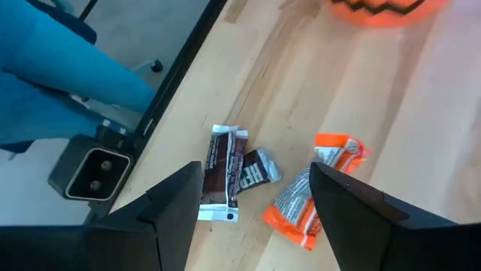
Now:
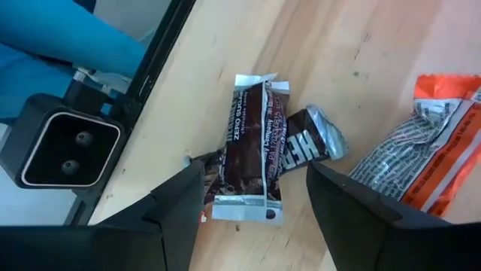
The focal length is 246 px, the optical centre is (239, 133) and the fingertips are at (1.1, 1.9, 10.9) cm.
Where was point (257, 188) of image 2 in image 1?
[222, 200]
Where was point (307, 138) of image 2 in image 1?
[256, 169]
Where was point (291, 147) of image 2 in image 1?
[246, 174]
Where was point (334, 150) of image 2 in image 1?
[273, 176]
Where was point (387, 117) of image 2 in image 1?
[305, 156]
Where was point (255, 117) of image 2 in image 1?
[223, 154]
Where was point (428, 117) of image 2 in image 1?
[322, 157]
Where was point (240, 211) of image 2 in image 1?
[210, 214]
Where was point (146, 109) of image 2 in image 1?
[149, 145]
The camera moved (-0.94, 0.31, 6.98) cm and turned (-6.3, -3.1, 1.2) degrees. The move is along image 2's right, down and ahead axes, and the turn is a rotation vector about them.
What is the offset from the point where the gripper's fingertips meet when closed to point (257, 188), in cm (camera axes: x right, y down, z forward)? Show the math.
Match in image 1: (222, 200)
Lens distortion: small
With the camera's turn undone = (222, 200) rotated by (6.3, 3.1, -1.2) degrees = (237, 172)
Parallax in x = 237 - 257 = -20 px
Pixels from centre = 237 - 239 = -2 px
Depth = (focal length * move right - pixels from centre * move ahead) / parallax = (246 * (-0.94) - (-2) * 6.98) / (-20) = (-231.24 - (-13.96)) / (-20) = -217.28 / (-20) = 10.9 cm
Right of the camera = (x - centre x) * depth / focal length = (257 - 239) * 10.9 / 246 = 0.8 cm
Down from the camera = (y - centre y) * depth / focal length = (188 - 133) * 10.9 / 246 = 2.4 cm
From the fingertips = (right, down, depth) - fingertips = (0.8, 2.4, 10.9) - (1.1, 1.9, 10.9) = (-0.3, 0.5, 0.0) cm
If I closed now, would that point be between the fingertips? yes
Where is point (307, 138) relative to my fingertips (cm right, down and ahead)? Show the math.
Match in image 1: (256, 169)
Lens distortion: small
With the camera's turn undone = (256, 169) rotated by (6.3, 3.1, -1.2) degrees = (270, 141)
Parallax in x = 270 - 307 = -37 px
Pixels from centre = 270 - 239 = 31 px
Depth = (focal length * move right - pixels from centre * move ahead) / parallax = (246 * (-0.94) - 31 * 6.98) / (-37) = (-231.24 - 216.38) / (-37) = -447.62 / (-37) = 12.1 cm
Right of the camera = (x - centre x) * depth / focal length = (307 - 239) * 12.1 / 246 = 3.3 cm
Down from the camera = (y - centre y) * depth / focal length = (138 - 133) * 12.1 / 246 = 0.2 cm
From the fingertips = (right, down, depth) - fingertips = (3.3, 0.2, 12.1) - (1.1, 1.9, 10.9) = (2.2, -1.7, 1.2) cm
If I closed now, would that point be between the fingertips? no
